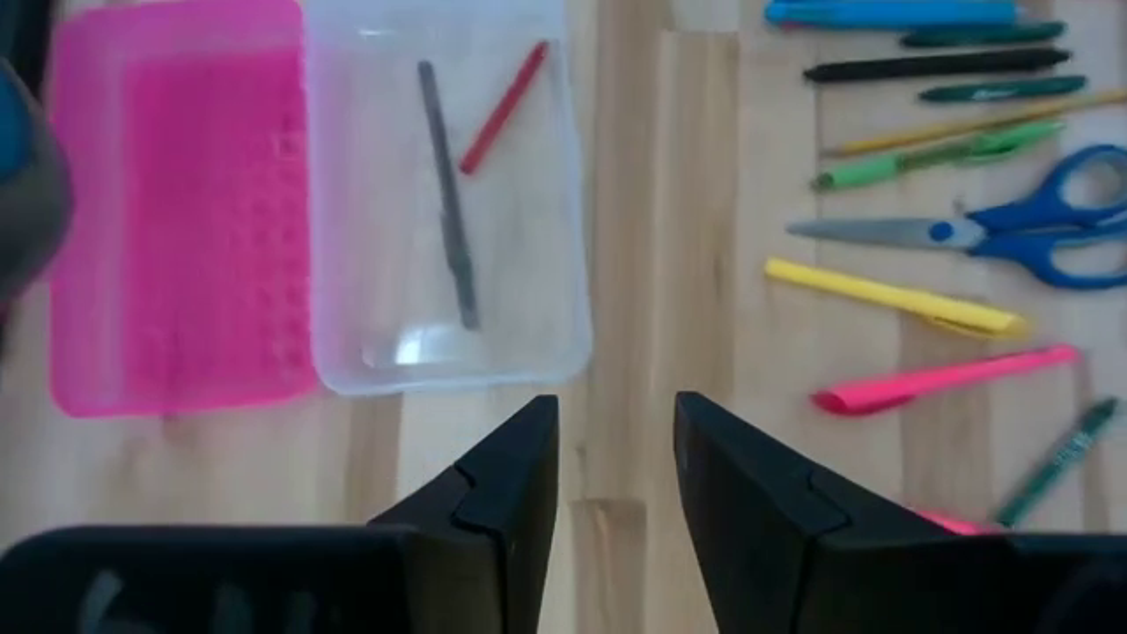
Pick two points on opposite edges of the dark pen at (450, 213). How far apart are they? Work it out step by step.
Real size ≈ 15.6 cm
Endpoints: (423, 60), (471, 329)
Size in the image = √((471 − 423)² + (329 − 60)²) = 273 px
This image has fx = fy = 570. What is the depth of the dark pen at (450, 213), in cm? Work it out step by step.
Depth = focal length × real size ÷ size in the image = 570 × 15.6 ÷ 273 = 32.6 cm
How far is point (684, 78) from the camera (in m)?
0.321
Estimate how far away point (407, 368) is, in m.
0.302
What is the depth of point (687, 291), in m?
0.307
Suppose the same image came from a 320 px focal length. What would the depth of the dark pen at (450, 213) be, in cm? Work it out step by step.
Depth = focal length × real size ÷ size in the image = 320 × 15.6 ÷ 273 = 18.3 cm
